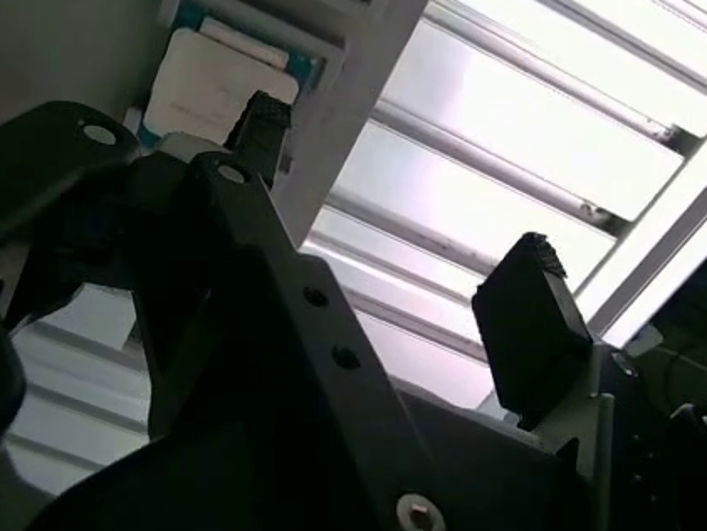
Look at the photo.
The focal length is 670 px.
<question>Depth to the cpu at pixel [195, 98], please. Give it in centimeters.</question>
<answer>About 21.2 centimeters.</answer>
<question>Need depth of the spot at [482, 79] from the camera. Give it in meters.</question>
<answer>It's 0.227 meters away.</answer>
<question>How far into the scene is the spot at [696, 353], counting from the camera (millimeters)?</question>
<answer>Maybe 1352 millimeters.</answer>
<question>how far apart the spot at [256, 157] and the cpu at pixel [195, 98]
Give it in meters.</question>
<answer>Looks like 0.097 meters.</answer>
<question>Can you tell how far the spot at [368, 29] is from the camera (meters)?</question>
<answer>Its depth is about 0.211 meters.</answer>
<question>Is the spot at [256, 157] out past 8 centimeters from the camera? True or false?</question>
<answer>true</answer>
